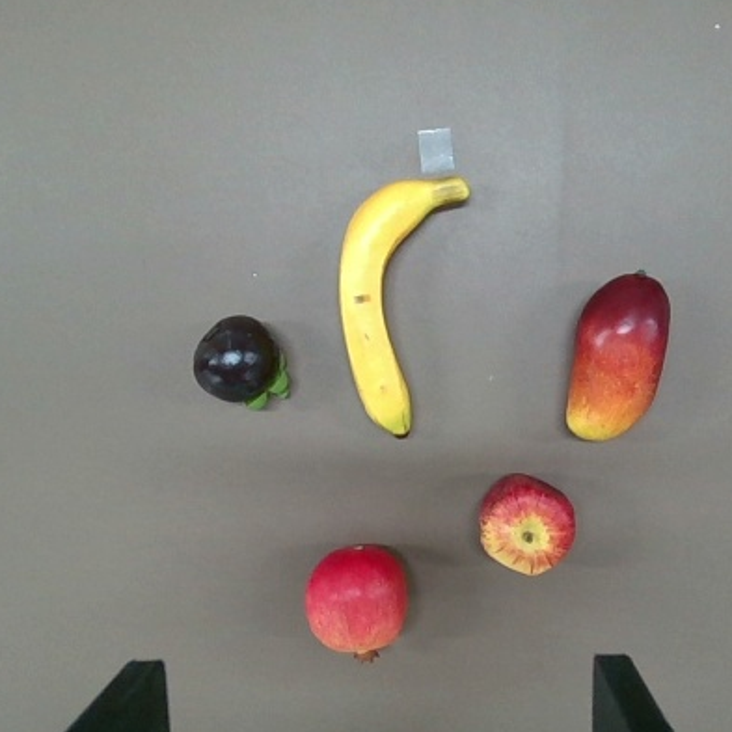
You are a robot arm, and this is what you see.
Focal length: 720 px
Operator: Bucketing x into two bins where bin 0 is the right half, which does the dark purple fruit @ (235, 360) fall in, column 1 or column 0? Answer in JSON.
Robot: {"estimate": "column 1"}
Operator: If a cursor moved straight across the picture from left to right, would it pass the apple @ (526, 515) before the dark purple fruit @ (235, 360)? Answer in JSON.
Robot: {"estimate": "no"}
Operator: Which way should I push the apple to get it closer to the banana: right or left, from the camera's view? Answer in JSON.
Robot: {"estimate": "left"}
